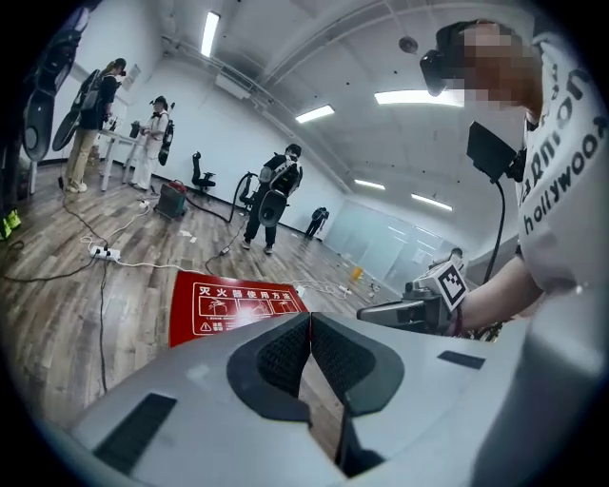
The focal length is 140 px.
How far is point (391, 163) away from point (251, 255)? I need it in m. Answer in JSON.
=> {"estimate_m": 4.81}
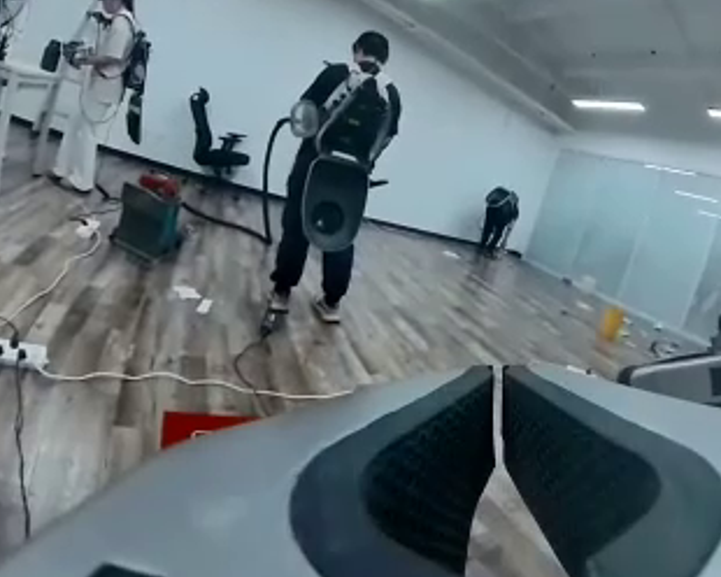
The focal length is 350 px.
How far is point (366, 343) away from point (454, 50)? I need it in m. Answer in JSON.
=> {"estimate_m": 3.95}
